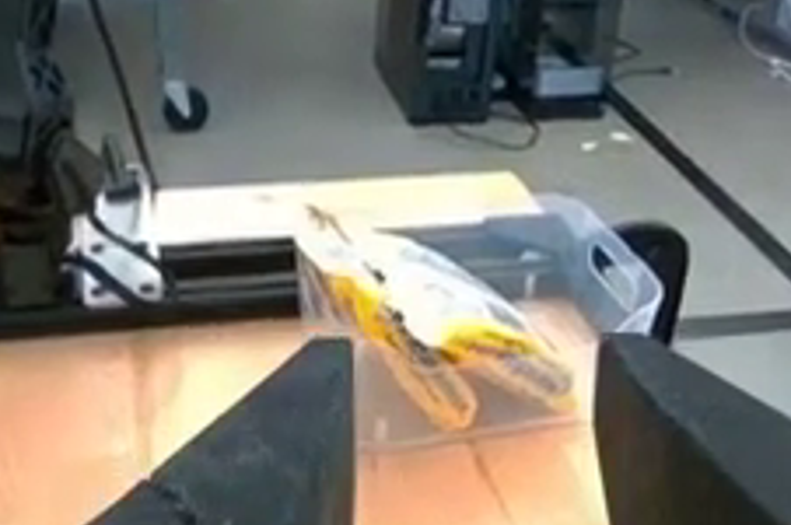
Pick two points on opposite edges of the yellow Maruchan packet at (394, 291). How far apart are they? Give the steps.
Real size ≈ 15.1 cm
Endpoints: (310, 211), (503, 393)
Apparent size = √((503 − 310)² + (393 − 211)²) = 265 px
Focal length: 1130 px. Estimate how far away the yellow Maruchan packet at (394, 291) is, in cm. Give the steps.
Depth = focal length × real size ÷ apparent size = 1130 × 15.1 ÷ 265 = 64.4 cm
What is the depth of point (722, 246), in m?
2.592
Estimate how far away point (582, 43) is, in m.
3.196
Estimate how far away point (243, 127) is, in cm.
301.0
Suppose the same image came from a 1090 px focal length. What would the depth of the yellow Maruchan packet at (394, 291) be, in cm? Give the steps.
Depth = focal length × real size ÷ apparent size = 1090 × 15.1 ÷ 265 = 62.1 cm
